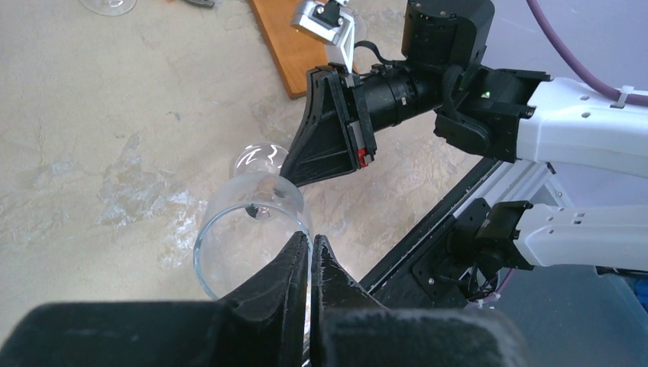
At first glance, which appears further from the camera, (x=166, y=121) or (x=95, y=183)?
(x=166, y=121)

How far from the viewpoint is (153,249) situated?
39.1cm

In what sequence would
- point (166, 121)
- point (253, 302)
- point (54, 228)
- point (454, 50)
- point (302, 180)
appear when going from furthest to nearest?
point (166, 121), point (54, 228), point (302, 180), point (454, 50), point (253, 302)

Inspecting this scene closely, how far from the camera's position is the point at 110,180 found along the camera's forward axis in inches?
15.30

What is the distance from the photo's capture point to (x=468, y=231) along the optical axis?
0.507m

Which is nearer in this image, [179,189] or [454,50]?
[454,50]

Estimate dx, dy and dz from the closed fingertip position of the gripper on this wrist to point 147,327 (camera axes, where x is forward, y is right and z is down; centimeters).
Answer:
(-11.7, -1.0, -1.1)

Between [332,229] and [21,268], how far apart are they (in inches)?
14.02

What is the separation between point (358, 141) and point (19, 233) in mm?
375

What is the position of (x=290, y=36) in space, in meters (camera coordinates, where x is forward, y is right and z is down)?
(0.491, -0.058, -0.225)

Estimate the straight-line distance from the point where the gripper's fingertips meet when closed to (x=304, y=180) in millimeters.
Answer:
193

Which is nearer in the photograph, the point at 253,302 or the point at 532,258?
the point at 253,302

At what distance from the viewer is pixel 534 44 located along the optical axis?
21.87 inches

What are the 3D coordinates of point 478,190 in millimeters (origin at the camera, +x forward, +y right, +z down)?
(590, 270, 8)

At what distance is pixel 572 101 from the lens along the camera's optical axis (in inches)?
10.36

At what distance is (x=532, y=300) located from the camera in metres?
0.582

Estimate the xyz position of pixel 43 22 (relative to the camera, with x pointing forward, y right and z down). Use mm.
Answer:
(396, -348, -200)

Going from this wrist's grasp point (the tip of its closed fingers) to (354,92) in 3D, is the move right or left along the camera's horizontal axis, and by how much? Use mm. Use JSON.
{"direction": "right", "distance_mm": 31}

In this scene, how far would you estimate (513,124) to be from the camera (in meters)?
0.278

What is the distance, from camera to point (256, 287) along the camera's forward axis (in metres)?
0.085

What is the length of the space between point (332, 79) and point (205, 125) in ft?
0.738

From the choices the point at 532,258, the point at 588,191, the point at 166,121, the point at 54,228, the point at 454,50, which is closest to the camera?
the point at 454,50

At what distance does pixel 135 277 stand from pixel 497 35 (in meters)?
0.689

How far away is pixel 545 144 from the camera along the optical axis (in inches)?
10.91

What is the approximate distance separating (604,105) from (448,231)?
32.1 cm

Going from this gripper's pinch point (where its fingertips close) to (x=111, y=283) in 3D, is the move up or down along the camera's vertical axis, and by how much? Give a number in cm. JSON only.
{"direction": "down", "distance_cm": 8.6}

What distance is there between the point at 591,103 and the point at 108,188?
0.492m
